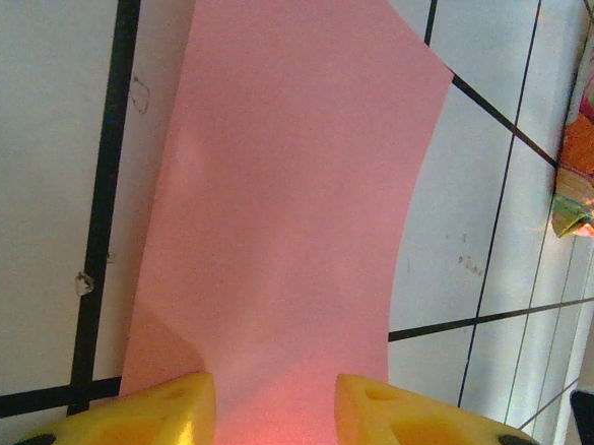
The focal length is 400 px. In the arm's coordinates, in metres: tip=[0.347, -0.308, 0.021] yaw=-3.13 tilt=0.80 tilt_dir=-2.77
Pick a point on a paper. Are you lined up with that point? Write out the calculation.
Paper: at (308, 106)
Going straight down, the gripper lands at: (245, 376)
Error right in the image ≈ 0.022 m
Error up in the image ≈ 0.066 m
Image right, in the arm's axes = (cos(yaw), sin(yaw)) = (cos(-3.13), sin(-3.13)) = (-1.000, -0.012)
Image up, in the arm's axes = (-sin(yaw), cos(yaw)) = (0.012, -1.000)
Move = error right × image right + error up × image up = 0.022 × (-1.000, -0.012) + 0.066 × (0.012, -1.000) = (-0.021, -0.066) m
New position = tip + move = (0.347, -0.308) + (-0.021, -0.066) = (0.326, -0.374) m
Distance to move = √((-0.021)² + (-0.066)²) = 0.069 m
Lined up (within 0.02 m)? 0.069 ≥ 0.02, so no
